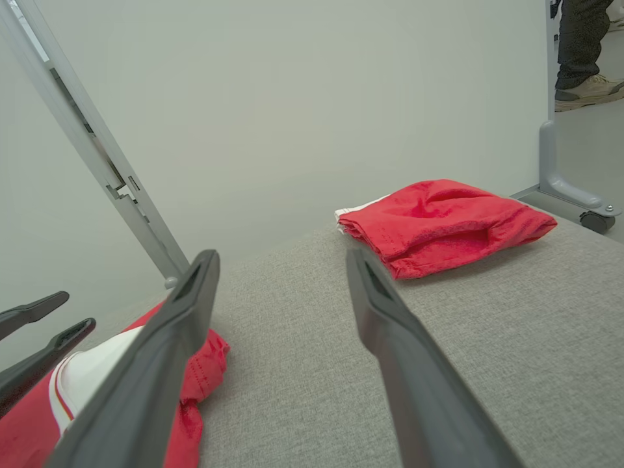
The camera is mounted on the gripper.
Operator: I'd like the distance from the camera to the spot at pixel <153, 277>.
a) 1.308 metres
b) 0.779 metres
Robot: b)
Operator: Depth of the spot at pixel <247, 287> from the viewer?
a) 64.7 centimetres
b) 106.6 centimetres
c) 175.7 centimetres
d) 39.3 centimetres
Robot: d)
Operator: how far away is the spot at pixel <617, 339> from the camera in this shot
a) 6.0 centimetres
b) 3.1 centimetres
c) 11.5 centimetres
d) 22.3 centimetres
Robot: d)
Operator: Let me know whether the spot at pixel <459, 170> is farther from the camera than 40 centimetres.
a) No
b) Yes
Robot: b)
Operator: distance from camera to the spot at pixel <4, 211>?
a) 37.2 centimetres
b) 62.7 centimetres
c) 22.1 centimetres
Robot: b)
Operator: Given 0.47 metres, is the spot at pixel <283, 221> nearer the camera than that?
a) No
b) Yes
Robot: a)
